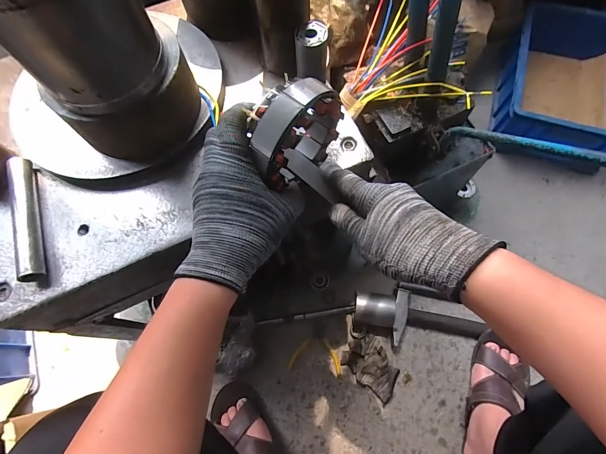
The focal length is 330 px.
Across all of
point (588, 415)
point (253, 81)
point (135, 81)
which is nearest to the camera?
point (588, 415)

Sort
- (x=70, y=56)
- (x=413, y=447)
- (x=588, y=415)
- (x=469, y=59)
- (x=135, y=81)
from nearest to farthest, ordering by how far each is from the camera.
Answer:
(x=588, y=415) → (x=70, y=56) → (x=135, y=81) → (x=413, y=447) → (x=469, y=59)

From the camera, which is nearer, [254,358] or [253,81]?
[253,81]

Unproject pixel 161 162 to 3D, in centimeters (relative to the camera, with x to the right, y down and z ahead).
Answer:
(-16.4, -7.5, 38.3)

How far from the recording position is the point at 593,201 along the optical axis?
846 millimetres

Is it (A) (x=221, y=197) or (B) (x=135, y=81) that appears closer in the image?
(A) (x=221, y=197)

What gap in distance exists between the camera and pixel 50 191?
1.316ft

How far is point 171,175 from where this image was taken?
0.398m

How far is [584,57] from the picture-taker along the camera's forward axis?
975 millimetres

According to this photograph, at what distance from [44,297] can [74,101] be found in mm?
207

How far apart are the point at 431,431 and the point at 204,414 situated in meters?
0.591

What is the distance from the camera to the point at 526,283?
0.232 meters

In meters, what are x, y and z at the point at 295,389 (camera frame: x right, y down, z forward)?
(-0.016, 0.348, 0.706)

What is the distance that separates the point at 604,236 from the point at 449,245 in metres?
0.846

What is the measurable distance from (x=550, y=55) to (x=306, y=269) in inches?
39.39

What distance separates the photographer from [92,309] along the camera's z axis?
0.422 m

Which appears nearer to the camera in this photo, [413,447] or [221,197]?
[221,197]

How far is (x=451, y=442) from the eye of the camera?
0.667m

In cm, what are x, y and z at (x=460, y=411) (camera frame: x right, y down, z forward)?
(32.6, 38.2, 68.5)

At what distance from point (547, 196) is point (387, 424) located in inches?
27.24

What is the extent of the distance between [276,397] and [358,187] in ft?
1.888

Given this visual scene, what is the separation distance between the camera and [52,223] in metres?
0.384

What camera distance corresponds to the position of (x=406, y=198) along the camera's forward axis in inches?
11.38
